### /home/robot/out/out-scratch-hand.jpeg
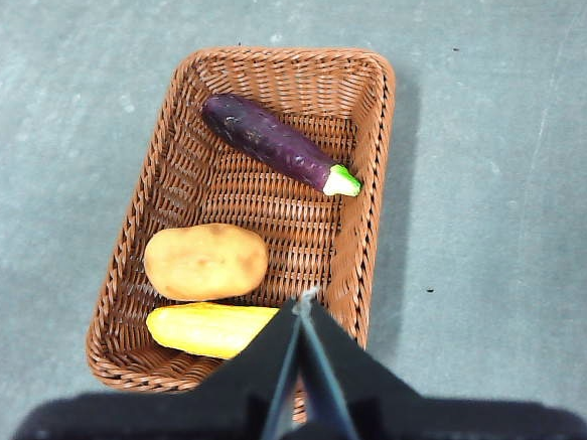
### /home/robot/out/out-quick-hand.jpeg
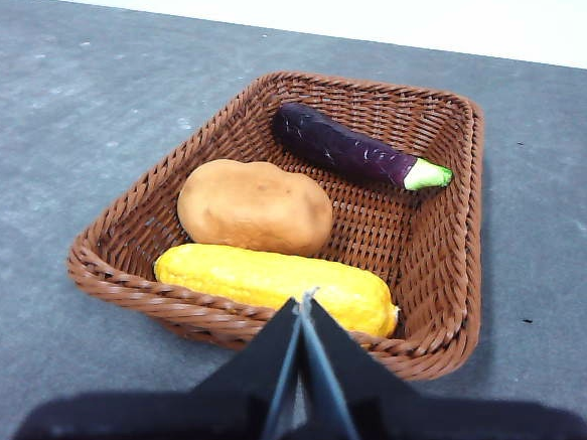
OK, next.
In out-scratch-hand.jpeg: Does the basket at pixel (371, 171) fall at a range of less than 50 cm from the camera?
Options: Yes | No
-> Yes
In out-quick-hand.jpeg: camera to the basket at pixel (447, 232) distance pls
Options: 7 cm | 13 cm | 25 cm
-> 25 cm
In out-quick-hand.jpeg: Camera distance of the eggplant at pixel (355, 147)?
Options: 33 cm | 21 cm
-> 33 cm
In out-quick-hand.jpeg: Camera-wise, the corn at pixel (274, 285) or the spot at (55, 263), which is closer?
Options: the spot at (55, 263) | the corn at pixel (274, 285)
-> the corn at pixel (274, 285)
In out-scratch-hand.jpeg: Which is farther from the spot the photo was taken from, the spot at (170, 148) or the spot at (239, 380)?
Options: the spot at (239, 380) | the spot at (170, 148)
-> the spot at (170, 148)
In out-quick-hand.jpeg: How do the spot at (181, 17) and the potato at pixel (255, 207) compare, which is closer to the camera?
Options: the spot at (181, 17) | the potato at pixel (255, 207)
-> the potato at pixel (255, 207)
